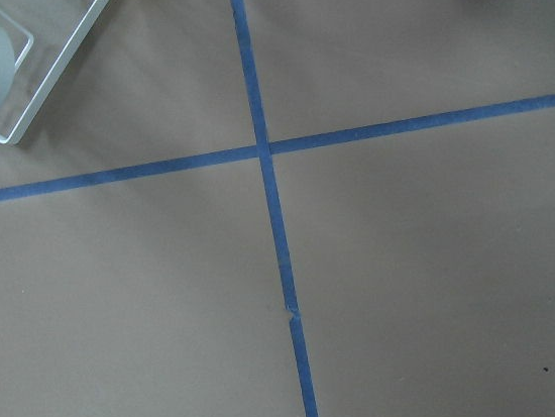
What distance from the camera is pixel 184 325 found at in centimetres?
37.7

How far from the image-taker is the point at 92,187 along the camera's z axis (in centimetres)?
36.7

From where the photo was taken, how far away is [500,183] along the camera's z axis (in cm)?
36.0

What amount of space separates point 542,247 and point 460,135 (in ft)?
0.36

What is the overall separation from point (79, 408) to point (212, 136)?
0.24 meters

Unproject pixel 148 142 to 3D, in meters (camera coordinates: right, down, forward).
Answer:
(-0.099, -0.051, 0.363)

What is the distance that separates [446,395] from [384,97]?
9.56 inches

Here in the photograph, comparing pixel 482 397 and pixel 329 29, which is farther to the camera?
pixel 482 397

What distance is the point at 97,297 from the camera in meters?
0.38

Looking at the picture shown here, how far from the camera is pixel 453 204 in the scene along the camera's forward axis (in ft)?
1.19

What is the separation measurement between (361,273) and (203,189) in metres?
0.14

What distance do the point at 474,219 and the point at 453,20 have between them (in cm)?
15.3

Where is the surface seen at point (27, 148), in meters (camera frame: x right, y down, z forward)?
(-0.192, -0.046, 0.365)

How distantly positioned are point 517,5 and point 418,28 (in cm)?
7.7

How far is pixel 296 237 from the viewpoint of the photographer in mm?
368

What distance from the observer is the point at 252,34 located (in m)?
0.35

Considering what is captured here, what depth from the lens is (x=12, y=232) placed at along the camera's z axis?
372 millimetres

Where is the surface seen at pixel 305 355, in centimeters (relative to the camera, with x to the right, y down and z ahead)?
(2.2, 11.8, 37.7)

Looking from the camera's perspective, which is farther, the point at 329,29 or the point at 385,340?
the point at 385,340

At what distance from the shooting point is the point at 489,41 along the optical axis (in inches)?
13.77
